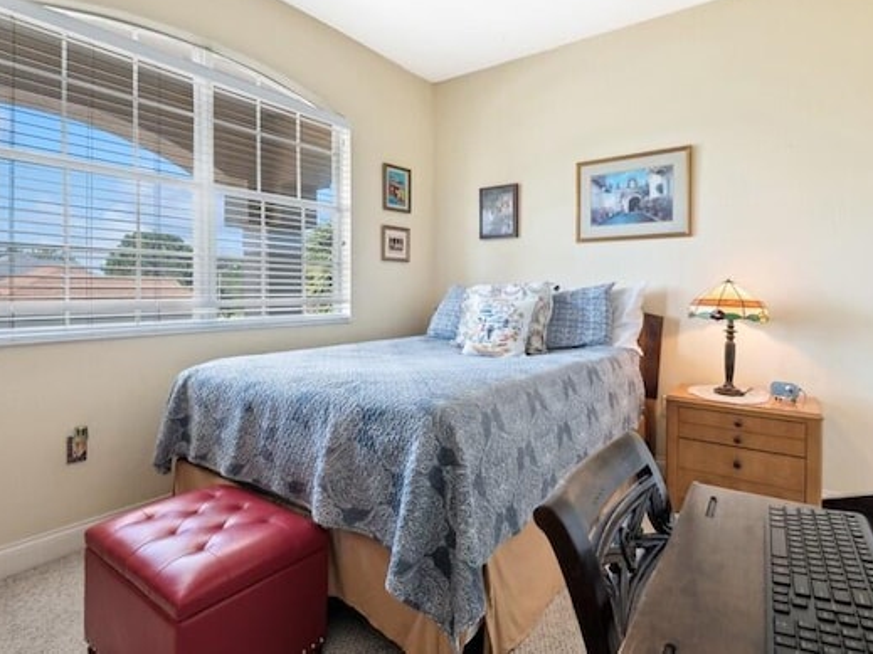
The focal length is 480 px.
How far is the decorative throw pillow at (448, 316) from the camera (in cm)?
312.5
